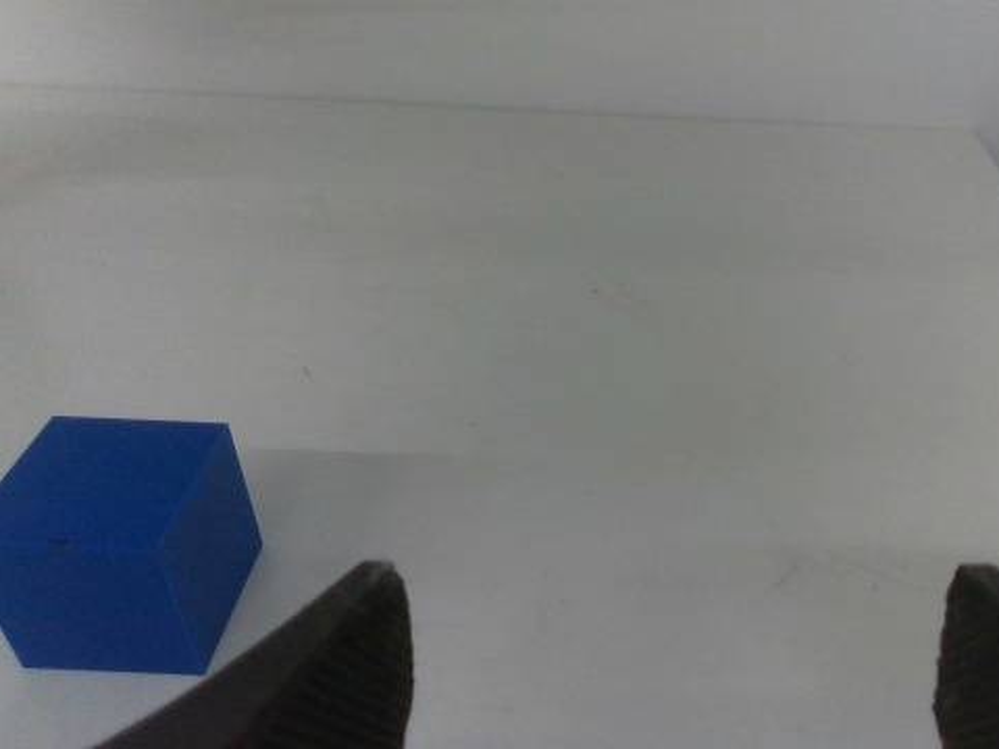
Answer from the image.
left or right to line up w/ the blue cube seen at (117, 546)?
left
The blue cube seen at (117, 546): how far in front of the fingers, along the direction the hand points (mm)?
around 108 millimetres
